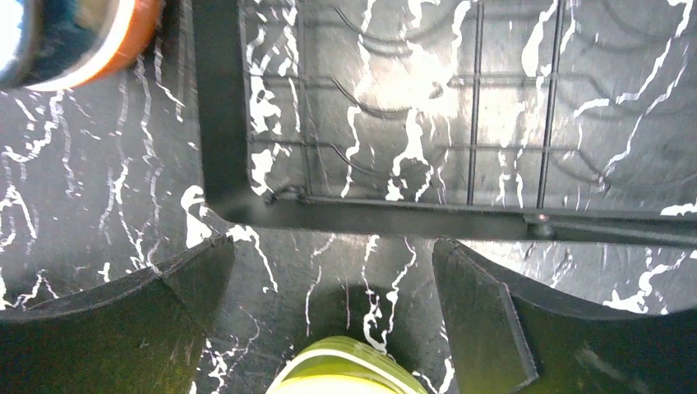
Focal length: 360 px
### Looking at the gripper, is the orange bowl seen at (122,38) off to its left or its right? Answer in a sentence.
I'd say left.

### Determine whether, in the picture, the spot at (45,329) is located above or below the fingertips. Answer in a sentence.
In the picture, the spot at (45,329) is below the fingertips.

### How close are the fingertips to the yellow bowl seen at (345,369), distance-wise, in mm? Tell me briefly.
Around 76mm, I'd say.

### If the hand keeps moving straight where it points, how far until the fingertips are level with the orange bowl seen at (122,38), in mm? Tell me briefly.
91mm ahead.

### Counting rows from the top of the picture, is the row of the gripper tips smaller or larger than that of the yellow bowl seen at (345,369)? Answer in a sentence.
The row number is smaller for the gripper tips.

